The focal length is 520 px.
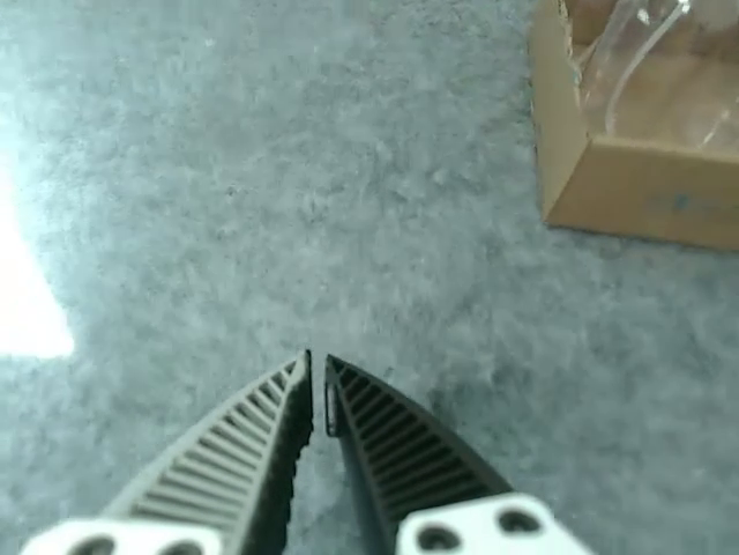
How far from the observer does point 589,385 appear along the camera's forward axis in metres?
0.195

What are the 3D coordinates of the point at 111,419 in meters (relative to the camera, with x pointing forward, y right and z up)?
(0.184, -0.090, -0.049)

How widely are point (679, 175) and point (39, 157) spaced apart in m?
0.281

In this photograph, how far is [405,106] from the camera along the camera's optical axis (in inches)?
11.14

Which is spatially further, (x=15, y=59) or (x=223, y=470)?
(x=15, y=59)

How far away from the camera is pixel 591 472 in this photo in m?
0.178

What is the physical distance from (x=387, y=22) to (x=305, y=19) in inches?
2.00

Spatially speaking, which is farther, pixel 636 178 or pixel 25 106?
pixel 25 106

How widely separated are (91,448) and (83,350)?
0.125 ft

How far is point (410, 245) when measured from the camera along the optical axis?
0.231m

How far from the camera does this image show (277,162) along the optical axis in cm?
25.5

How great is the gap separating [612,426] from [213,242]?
0.174 meters

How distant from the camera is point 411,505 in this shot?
0.082 meters

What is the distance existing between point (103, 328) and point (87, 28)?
0.209 metres

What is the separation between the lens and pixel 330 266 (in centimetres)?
22.3

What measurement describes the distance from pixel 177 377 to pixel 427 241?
11.8cm

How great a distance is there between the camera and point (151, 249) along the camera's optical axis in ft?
0.736

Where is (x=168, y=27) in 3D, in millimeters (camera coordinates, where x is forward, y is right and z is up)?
(312, -120, 151)

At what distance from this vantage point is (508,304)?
215mm

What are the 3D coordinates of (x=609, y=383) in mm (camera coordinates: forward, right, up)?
(195, 90, -38)

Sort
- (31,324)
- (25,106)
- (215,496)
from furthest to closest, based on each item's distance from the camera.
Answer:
1. (25,106)
2. (31,324)
3. (215,496)

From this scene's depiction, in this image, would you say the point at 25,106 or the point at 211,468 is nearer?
the point at 211,468

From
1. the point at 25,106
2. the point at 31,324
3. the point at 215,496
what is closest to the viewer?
the point at 215,496
